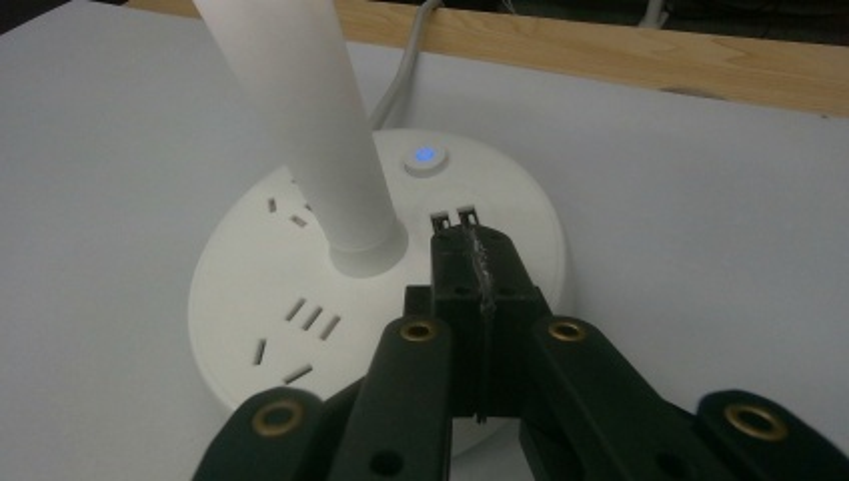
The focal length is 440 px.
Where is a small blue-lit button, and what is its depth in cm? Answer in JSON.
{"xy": [425, 161], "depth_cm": 14.9}
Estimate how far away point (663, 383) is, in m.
0.125
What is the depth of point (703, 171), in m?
0.173
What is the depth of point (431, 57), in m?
0.256
